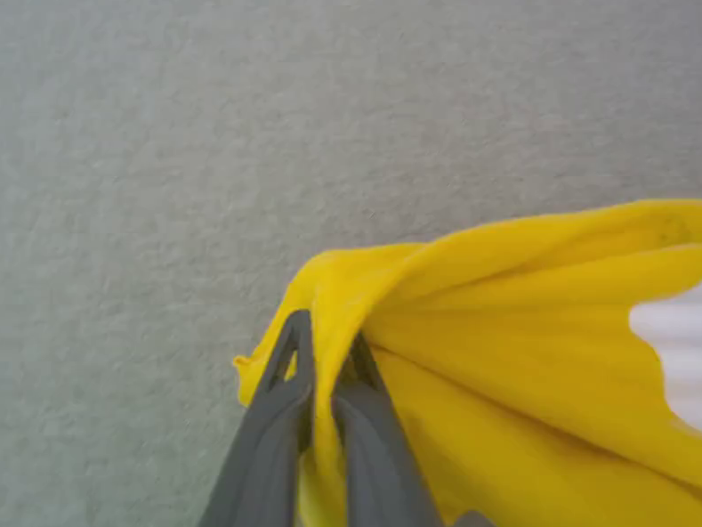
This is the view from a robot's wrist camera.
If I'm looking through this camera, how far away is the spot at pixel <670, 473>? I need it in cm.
Approx. 10.8 cm
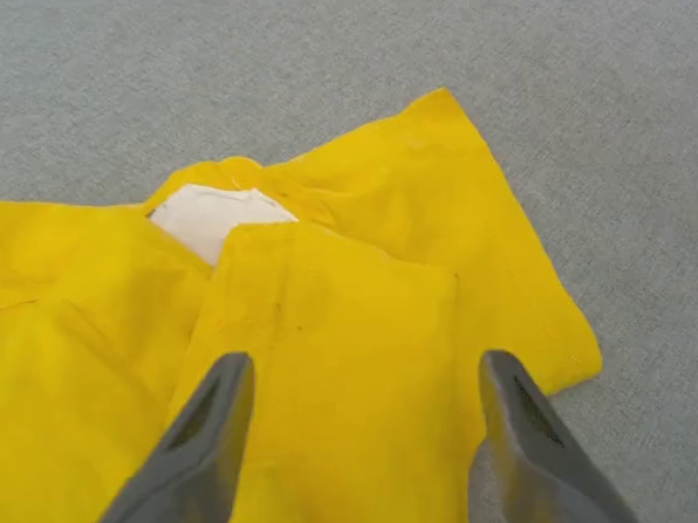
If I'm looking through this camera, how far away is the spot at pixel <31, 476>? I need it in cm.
Approx. 14.5 cm
